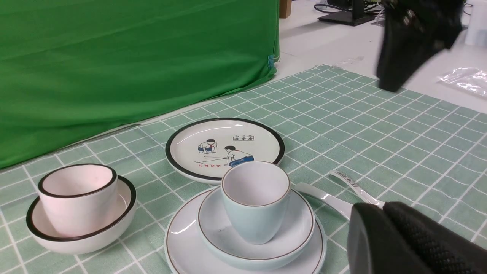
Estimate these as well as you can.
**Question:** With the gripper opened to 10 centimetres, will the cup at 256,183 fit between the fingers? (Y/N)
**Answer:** Y

